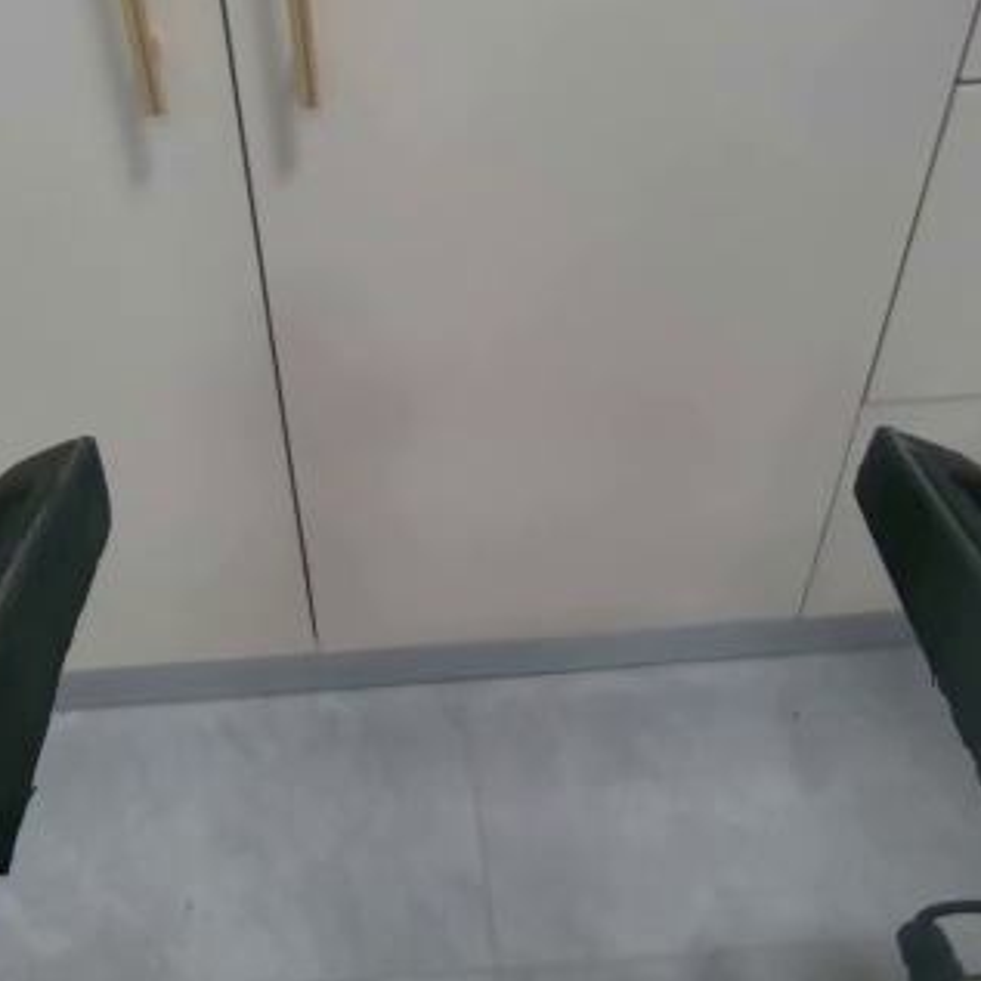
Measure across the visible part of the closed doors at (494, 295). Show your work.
True span ~ 40.5 cm
Opposite edges: (273, 295), (889, 295)
Span in pixels = 889 - 273 = 616 px
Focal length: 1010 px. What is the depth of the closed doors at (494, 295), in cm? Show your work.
Distance from the camera = focal length * true span / span in pixels = 1010 * 40.5 / 616 = 66.4 cm
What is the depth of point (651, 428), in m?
0.723
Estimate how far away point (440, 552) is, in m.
0.790
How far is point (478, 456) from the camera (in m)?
0.727
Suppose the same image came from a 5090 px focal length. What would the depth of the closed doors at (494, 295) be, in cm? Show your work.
Distance from the camera = focal length * true span / span in pixels = 5090 * 40.5 / 616 = 334.7 cm
